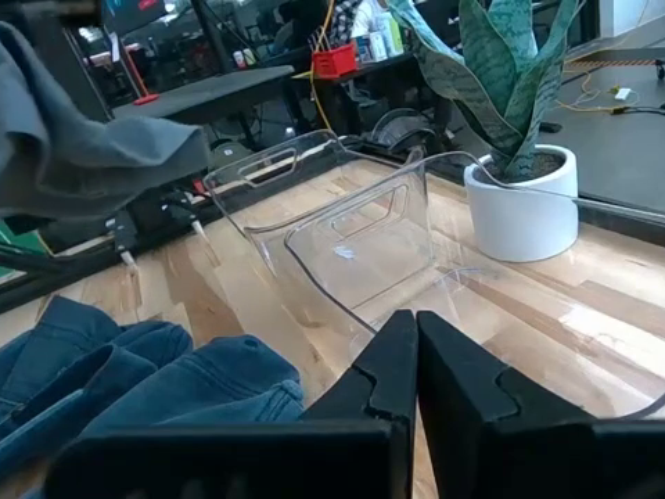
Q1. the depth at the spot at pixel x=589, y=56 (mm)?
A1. Approx. 3962 mm

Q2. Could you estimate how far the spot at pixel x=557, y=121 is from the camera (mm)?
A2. Approx. 3008 mm

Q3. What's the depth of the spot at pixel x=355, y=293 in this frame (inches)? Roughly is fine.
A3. Approx. 15 in

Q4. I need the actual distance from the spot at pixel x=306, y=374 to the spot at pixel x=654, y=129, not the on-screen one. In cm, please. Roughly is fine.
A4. Approx. 292 cm

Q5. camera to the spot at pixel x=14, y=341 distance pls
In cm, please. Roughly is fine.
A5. Approx. 41 cm

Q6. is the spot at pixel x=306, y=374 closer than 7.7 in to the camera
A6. No

